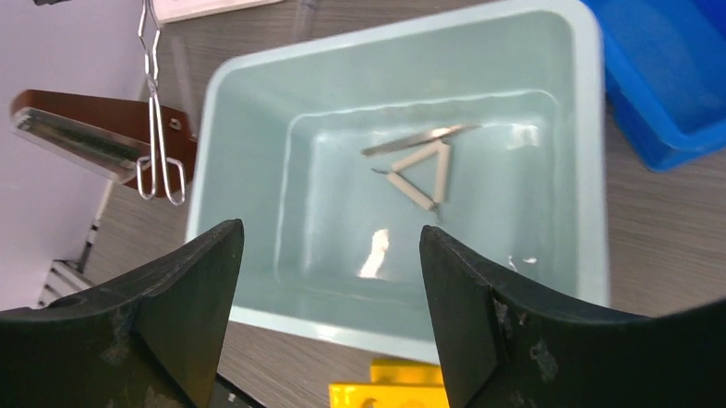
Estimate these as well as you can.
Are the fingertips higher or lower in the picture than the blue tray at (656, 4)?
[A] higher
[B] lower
B

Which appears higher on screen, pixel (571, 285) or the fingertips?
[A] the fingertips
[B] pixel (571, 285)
A

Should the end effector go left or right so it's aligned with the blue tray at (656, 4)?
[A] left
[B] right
B

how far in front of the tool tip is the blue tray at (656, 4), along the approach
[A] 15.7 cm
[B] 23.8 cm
B

